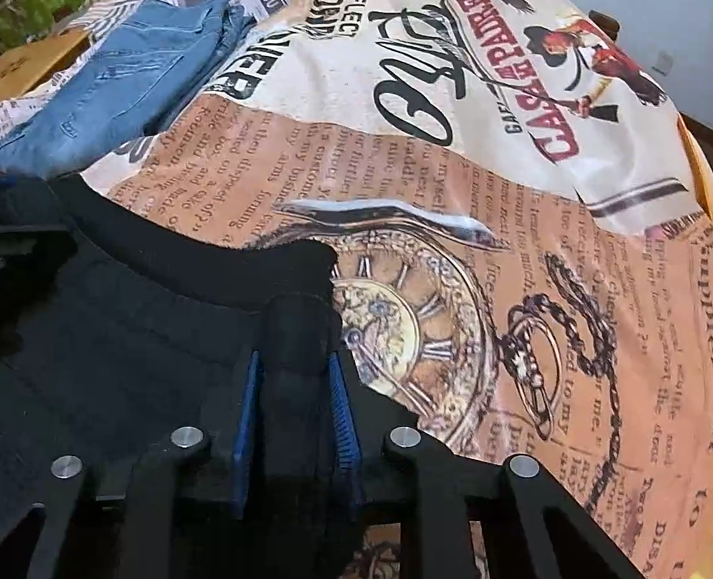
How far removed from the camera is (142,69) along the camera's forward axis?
1.078ft

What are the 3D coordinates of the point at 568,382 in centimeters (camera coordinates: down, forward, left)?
(4.6, 17.1, -10.6)

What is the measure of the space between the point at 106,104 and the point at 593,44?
1.626ft

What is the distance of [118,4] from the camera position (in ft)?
2.163

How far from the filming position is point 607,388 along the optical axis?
17.4 centimetres

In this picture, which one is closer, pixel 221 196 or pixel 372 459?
pixel 372 459

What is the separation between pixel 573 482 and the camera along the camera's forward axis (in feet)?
0.477

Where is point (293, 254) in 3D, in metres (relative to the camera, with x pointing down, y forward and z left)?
(-0.013, 0.147, 0.024)

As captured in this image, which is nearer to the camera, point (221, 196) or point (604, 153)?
point (221, 196)

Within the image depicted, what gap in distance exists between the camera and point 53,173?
0.274 metres

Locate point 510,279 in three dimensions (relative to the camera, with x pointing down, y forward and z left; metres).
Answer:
(-0.005, 0.192, -0.080)

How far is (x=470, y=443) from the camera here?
14.3 cm

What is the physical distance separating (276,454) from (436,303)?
0.111m

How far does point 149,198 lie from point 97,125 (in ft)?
0.550

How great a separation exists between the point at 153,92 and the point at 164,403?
30.1cm

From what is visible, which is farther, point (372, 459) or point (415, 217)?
point (415, 217)

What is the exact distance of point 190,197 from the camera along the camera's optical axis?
207 millimetres

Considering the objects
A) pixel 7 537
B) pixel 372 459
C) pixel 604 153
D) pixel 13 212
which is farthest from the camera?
pixel 604 153

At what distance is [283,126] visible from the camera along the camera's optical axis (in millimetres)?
242

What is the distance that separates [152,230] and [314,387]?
0.107 metres

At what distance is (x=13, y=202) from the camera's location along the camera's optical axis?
0.447 ft

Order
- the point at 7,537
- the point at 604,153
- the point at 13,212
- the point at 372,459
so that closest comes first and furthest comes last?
the point at 7,537 → the point at 372,459 → the point at 13,212 → the point at 604,153

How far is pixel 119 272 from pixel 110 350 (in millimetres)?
38
